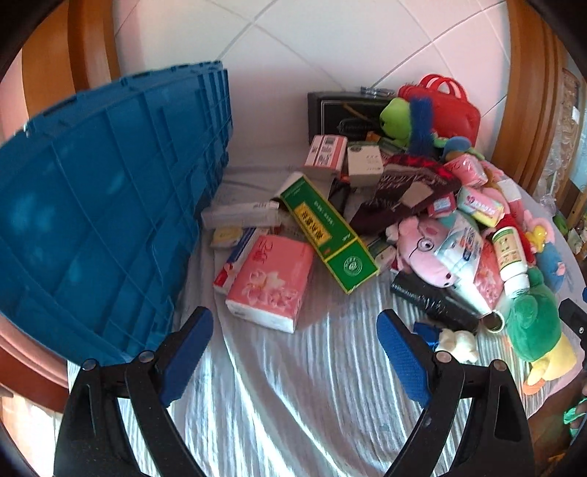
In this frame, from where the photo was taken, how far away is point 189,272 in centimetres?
34.1

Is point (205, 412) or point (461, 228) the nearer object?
point (205, 412)

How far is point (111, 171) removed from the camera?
123mm

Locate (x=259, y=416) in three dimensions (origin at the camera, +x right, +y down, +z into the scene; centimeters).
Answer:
(-3.6, 18.5, 19.6)

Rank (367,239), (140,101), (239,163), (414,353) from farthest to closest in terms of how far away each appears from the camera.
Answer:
(239,163)
(367,239)
(140,101)
(414,353)

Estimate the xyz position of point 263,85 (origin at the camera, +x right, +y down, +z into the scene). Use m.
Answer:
(-0.086, -0.489, 0.546)

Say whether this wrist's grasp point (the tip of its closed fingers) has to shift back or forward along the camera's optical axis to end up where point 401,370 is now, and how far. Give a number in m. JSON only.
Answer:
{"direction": "back", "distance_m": 0.057}

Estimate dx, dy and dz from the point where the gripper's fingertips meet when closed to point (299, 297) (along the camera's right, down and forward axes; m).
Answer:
(0.008, 0.023, 0.129)

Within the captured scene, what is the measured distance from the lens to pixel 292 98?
58.7 cm

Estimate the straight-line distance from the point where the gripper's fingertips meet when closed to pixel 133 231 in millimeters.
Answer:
147

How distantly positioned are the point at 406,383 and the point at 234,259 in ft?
0.98

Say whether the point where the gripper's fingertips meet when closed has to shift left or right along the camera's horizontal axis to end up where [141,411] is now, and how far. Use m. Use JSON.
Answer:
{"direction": "left", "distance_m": 0.040}

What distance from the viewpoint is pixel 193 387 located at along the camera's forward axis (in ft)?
0.72

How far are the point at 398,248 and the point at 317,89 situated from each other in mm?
560

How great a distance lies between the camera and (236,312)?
277 mm

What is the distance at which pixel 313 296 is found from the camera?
307 millimetres

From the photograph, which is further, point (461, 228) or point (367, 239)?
point (367, 239)

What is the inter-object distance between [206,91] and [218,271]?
297 millimetres

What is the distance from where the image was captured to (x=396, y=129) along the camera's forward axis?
461mm

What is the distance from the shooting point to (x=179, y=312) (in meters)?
0.29

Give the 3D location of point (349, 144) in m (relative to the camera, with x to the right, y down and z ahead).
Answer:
(0.137, -0.253, 0.495)

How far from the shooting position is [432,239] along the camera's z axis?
27.3 cm

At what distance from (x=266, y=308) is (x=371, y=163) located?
0.36 m

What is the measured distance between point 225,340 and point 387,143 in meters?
0.56

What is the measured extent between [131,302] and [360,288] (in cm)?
28.3

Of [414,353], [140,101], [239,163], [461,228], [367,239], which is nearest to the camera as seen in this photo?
[414,353]

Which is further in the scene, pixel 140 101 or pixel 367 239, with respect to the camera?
pixel 367 239
